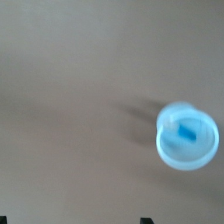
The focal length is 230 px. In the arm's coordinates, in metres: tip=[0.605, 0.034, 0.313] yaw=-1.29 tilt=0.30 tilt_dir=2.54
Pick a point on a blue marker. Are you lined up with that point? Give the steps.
Blue marker: pixel (187, 131)
Spot straight below the gripper: (119, 124)
Error right in the picture ≈ 0.127 m
Error up in the picture ≈ -0.006 m
Picture right, in the arm's axes = (cos(yaw), sin(yaw)) = (cos(-1.29), sin(-1.29)) = (0.277, -0.961)
Picture up, in the arm's axes = (-sin(yaw), cos(yaw)) = (0.961, 0.277)
Move = error right × picture right + error up × picture up = 0.127 × (0.277, -0.961) + (-0.006) × (0.961, 0.277) = (0.029, -0.124) m
Target = tip + move = (0.605, 0.034) + (0.029, -0.124) = (0.634, -0.090) m
Distance to move = √(0.029² + (-0.124)²) = 0.127 m
Lined up (within 0.02 m)? 0.127 ≥ 0.02, so no
